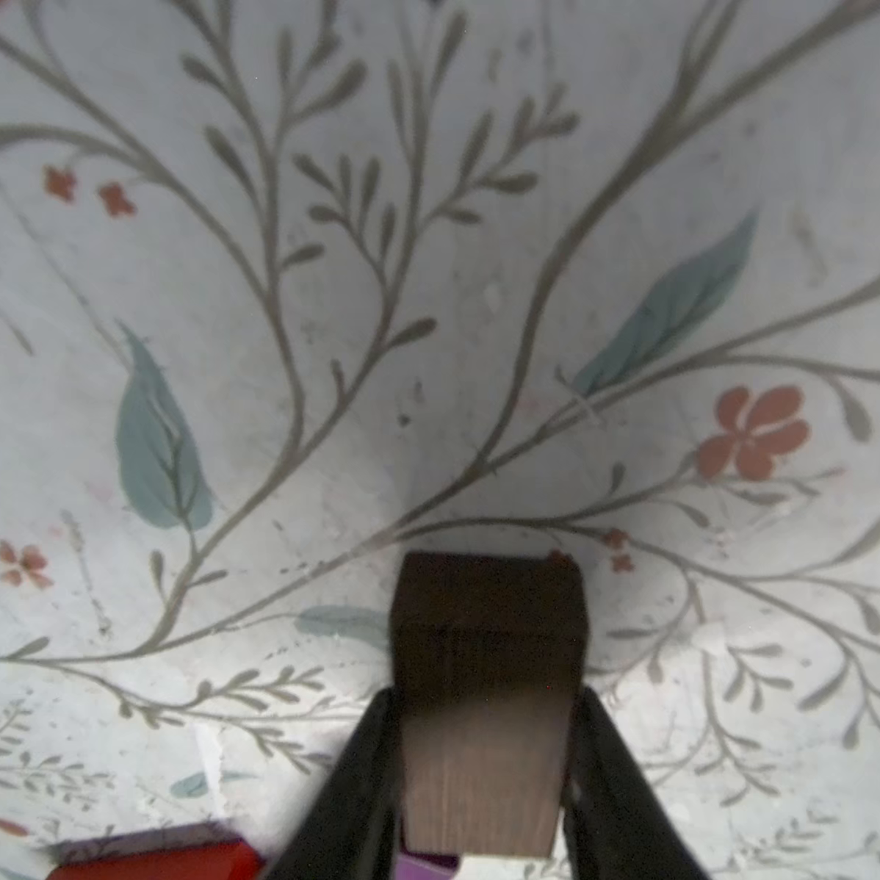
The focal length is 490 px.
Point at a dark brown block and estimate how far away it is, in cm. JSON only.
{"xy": [490, 629], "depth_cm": 7.3}
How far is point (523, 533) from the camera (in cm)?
8.2
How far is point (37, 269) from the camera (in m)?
0.066
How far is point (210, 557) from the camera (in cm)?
8.6
